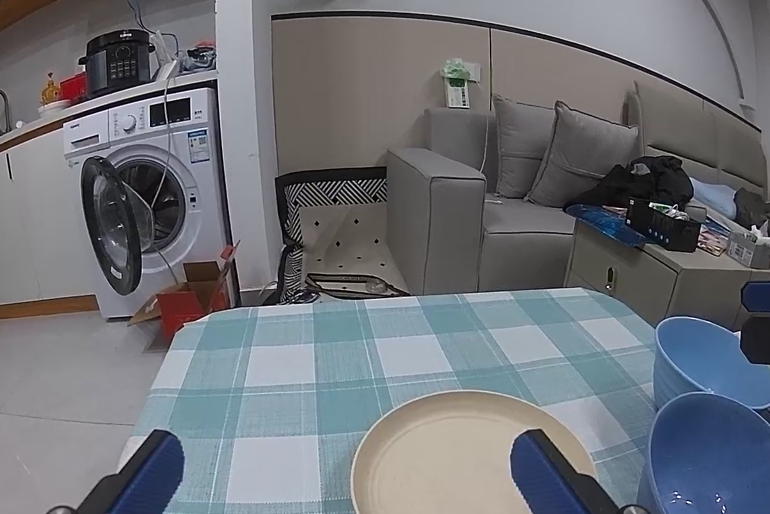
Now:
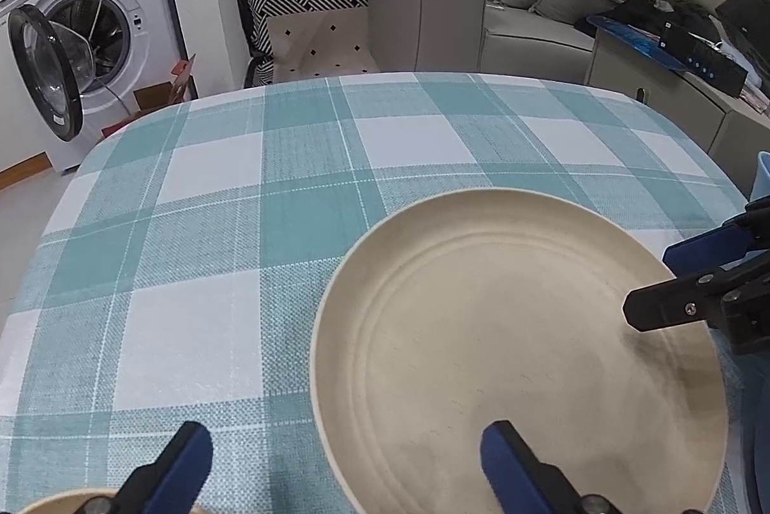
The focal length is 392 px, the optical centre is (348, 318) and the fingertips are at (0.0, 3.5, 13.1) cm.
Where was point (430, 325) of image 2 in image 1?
[413, 467]
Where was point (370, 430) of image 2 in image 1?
out of view
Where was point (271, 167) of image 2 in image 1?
[321, 371]
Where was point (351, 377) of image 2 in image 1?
[370, 490]
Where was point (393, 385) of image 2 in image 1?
[393, 495]
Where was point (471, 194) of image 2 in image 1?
[444, 394]
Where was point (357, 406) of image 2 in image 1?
[377, 505]
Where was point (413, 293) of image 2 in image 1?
[405, 451]
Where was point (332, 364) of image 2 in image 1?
[361, 482]
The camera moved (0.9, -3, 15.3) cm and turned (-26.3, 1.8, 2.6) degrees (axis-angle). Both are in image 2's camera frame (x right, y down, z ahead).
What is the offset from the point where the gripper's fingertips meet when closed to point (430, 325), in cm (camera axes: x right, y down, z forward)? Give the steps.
In image 1: (413, 467)
Lens distortion: too large to triangulate
Depth ≈ 17.1 cm
Right of the camera = (x - centre x) · depth / focal length = (430 - 348) · 17.1 / 392 = 3.6 cm
Down from the camera = (y - centre y) · depth / focal length = (325 - 318) · 17.1 / 392 = 0.3 cm
From the fingertips = (right, down, depth) - fingertips = (3.6, 0.3, 17.1) - (0.0, 3.5, 13.1) = (3.6, -3.2, 4.0) cm
Between the fingers? no
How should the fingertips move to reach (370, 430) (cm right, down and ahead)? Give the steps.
In image 1: out of view, so can't triangulate
Depth ≈ 14.3 cm
Right of the camera = (x - centre x) · depth / focal length = (370 - 348) · 14.3 / 392 = 0.8 cm
Down from the camera = (y - centre y) · depth / focal length = (430 - 318) · 14.3 / 392 = 4.1 cm
From the fingertips = (right, down, depth) - fingertips = (0.8, 4.1, 14.3) - (0.0, 3.5, 13.1) = (0.8, 0.6, 1.2) cm
Between the fingers? maybe
